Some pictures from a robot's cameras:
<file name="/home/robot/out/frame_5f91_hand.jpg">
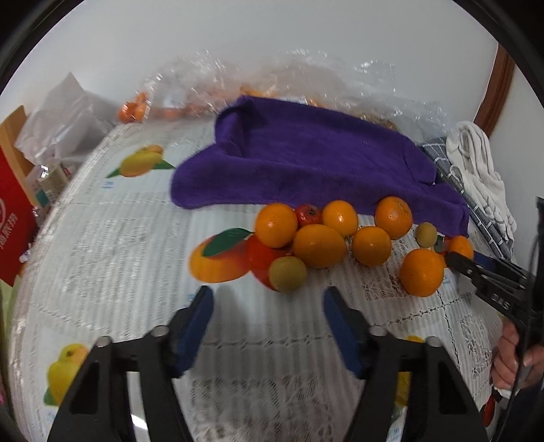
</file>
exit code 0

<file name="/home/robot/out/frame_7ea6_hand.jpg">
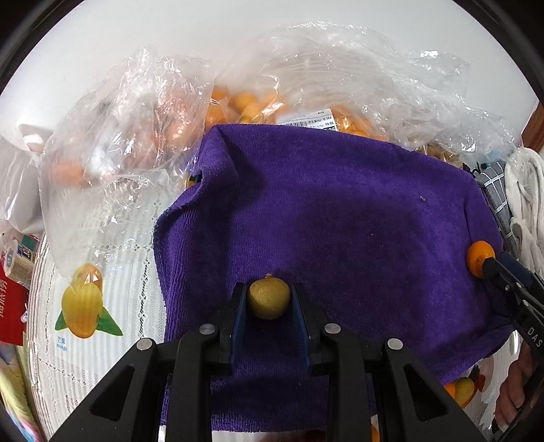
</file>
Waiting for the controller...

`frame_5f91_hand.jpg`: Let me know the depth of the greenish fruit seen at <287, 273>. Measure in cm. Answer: 13.1 cm
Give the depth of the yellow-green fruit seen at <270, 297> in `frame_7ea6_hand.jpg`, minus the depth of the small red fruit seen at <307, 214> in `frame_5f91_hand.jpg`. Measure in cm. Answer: -5.2 cm
